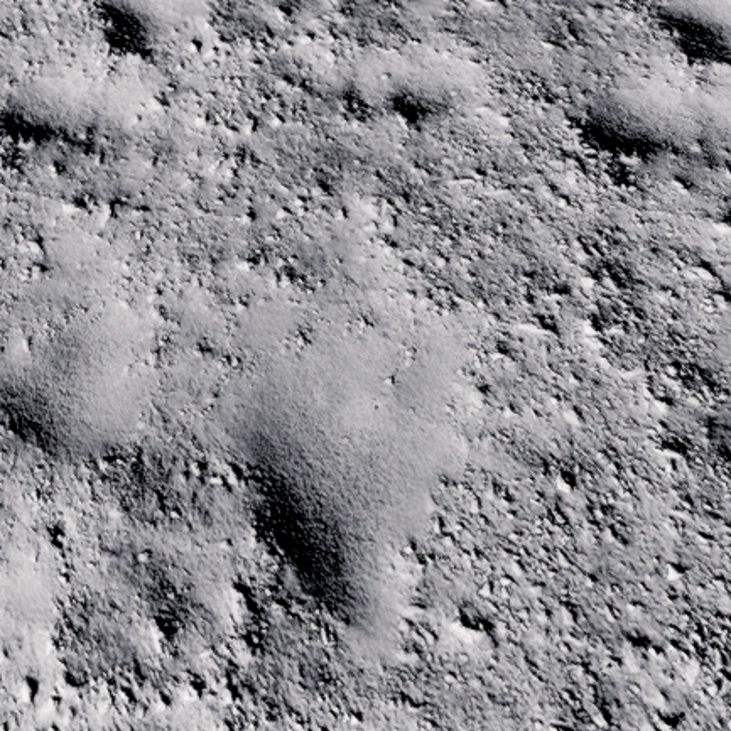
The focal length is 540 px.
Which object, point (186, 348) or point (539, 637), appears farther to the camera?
point (186, 348)

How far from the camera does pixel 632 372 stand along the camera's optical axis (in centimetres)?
283

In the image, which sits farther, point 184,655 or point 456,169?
point 456,169

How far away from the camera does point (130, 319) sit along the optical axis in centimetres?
341

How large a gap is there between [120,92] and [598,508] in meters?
4.25

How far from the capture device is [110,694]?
267 cm

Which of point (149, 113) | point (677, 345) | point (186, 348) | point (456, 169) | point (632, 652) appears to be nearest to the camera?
point (632, 652)

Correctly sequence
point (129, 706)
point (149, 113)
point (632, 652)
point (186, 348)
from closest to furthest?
point (632, 652) → point (129, 706) → point (186, 348) → point (149, 113)

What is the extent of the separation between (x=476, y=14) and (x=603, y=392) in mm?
2925

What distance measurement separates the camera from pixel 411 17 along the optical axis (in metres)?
3.95

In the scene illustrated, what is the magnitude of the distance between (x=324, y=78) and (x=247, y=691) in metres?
3.80

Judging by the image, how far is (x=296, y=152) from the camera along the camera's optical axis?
147 inches

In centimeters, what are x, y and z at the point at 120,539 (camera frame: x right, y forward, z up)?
(-126, 292, -91)

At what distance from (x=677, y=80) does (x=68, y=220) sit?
416cm

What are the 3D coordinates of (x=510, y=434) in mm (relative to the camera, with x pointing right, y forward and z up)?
(779, 2800, -370)

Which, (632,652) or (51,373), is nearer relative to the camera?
(632,652)

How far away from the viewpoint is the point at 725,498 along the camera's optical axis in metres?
2.50

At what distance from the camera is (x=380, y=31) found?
156 inches

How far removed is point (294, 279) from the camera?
3.35 m

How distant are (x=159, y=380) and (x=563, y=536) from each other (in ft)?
7.77

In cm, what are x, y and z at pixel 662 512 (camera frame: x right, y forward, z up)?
(147, 254, -73)

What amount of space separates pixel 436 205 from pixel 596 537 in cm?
216

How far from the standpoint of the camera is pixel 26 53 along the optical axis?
4369mm
